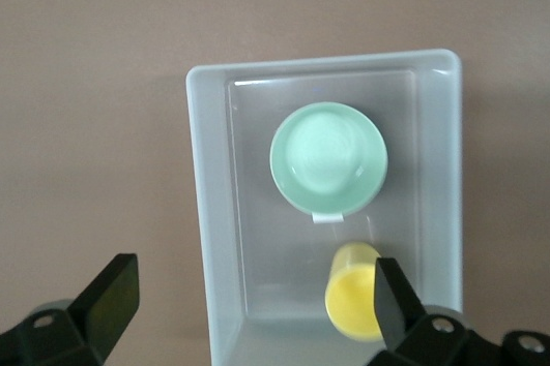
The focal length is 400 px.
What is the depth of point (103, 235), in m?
0.499
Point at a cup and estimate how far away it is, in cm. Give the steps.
Position in the image: (349, 290)
Edges: (351, 242), (354, 339)
Span in the image = sqrt((354 - 351)^2 + (339 - 242)^2) = 97 px
Physical span ≈ 10.3 cm
Distance = focal length * physical span / span in the image = 400 * 10.3 / 97 = 42.5 cm
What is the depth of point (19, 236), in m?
0.510
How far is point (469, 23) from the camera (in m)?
0.432
